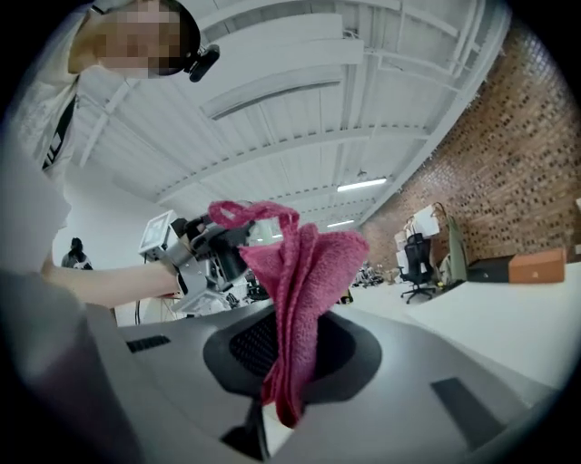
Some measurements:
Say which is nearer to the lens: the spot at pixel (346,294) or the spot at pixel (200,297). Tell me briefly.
I'd say the spot at pixel (200,297).
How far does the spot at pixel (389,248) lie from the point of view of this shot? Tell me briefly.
It's 3.99 meters away.
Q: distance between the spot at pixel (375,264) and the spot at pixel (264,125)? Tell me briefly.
Straight line: 6.05 meters.
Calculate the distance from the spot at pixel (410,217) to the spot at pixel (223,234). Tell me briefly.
Just about 3.37 meters.
